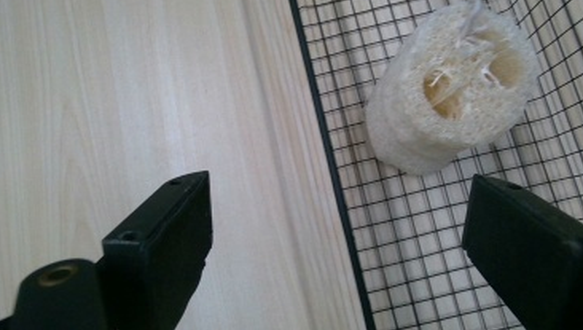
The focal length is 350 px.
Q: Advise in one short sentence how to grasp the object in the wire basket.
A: Grip it gently around its sides, taking care not to snag the wire mesh.
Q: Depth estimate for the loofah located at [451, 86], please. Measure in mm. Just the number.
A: 147
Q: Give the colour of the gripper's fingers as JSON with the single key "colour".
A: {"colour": "black"}
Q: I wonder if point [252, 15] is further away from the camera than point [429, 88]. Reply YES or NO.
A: YES.
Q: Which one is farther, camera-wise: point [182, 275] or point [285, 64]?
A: point [285, 64]
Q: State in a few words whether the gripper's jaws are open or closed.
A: Open
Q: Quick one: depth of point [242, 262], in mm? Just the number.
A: 224
